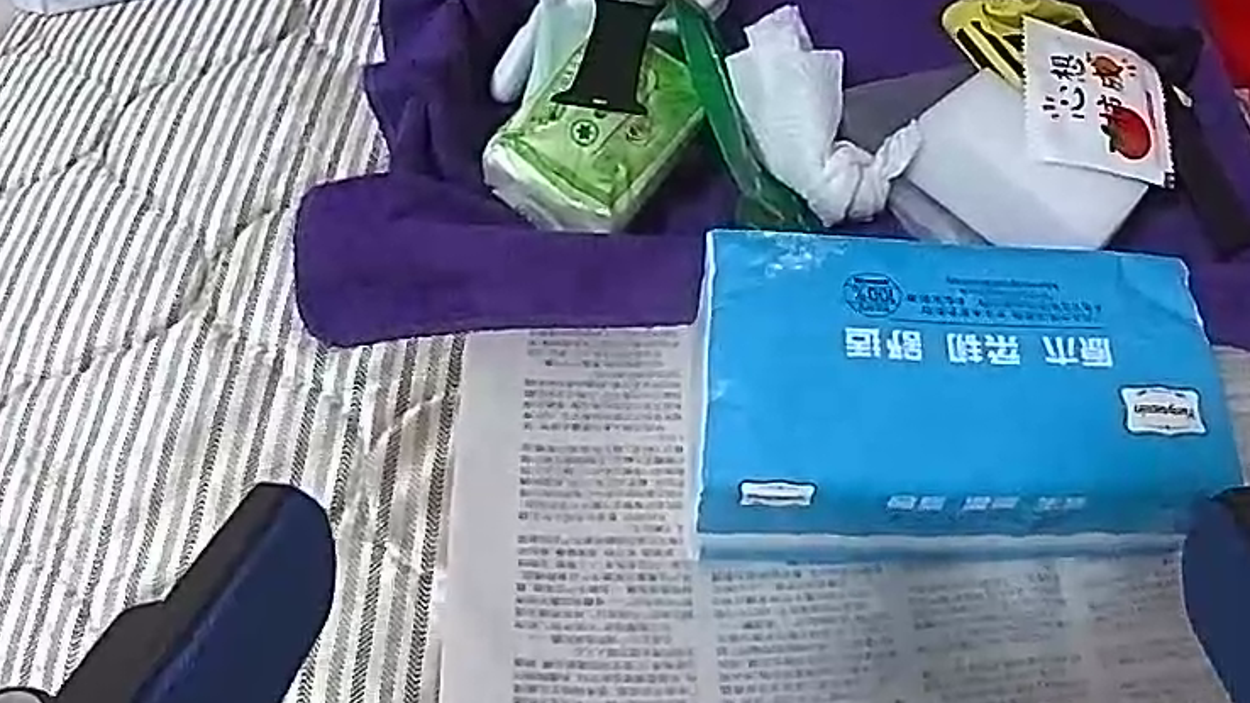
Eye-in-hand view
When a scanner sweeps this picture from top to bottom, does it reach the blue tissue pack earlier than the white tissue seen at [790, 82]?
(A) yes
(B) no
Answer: B
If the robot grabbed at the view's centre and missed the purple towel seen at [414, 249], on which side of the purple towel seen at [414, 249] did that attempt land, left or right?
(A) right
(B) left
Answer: A
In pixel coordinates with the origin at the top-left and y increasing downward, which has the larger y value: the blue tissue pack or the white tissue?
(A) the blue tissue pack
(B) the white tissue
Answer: A
